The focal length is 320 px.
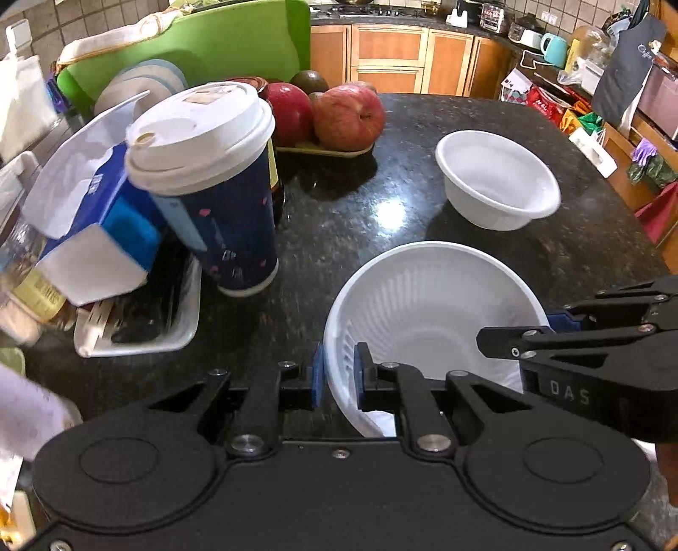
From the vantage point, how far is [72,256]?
157 mm

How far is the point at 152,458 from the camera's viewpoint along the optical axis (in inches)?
1.90

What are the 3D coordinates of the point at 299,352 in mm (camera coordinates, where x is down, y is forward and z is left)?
(54, 221, 30)

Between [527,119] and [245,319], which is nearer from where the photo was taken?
[245,319]

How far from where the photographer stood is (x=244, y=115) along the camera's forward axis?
0.140 m

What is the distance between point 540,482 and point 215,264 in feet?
0.689

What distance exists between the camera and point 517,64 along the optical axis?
1.694 metres

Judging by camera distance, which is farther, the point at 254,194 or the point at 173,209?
the point at 254,194

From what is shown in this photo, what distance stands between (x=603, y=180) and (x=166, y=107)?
585 mm

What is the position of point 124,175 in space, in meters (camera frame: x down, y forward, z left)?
(-0.070, 0.175, 0.152)

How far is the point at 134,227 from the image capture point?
0.176 m

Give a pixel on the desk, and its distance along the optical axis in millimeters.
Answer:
[382, 212], 302 millimeters

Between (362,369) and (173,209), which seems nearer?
(362,369)

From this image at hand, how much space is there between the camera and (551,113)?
149.0 cm

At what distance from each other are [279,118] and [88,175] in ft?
0.680

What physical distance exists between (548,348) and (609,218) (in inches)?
14.59

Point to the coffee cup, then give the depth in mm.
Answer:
(212, 187), 147 mm

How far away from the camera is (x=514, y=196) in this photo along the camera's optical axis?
300 millimetres

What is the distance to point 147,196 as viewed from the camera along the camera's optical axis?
0.193 m
